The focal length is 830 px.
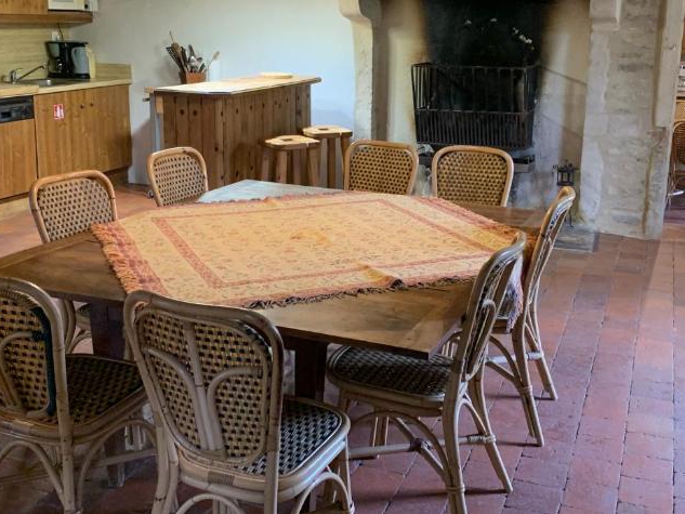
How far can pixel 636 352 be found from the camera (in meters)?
3.68

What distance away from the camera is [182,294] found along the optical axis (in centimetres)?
217

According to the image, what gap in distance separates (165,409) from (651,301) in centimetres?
317

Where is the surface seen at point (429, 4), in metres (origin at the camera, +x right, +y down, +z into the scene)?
(0.60, -1.74, 5.70)

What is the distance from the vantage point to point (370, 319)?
2053 millimetres

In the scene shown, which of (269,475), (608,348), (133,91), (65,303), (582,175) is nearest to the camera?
(269,475)

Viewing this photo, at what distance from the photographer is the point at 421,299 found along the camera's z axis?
2.22 metres

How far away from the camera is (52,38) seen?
7.07 metres

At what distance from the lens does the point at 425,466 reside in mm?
2740

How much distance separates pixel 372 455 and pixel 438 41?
12.9ft

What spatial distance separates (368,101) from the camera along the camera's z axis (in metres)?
5.86

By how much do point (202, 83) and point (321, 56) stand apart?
1.20m

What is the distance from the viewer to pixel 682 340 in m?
3.82

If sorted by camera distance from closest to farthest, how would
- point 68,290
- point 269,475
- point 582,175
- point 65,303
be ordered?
point 269,475
point 68,290
point 65,303
point 582,175

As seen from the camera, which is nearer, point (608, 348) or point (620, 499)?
point (620, 499)

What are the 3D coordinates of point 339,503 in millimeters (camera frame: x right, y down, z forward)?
(-8, 643, 2181)

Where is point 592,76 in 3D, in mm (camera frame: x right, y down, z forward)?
(1621, -1172, 5319)

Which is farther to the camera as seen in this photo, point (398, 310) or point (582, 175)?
point (582, 175)

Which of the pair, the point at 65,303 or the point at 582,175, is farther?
the point at 582,175

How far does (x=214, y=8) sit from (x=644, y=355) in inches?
175

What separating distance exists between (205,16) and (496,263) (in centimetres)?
522

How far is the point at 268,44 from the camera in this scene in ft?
21.4

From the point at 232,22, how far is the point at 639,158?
3273mm
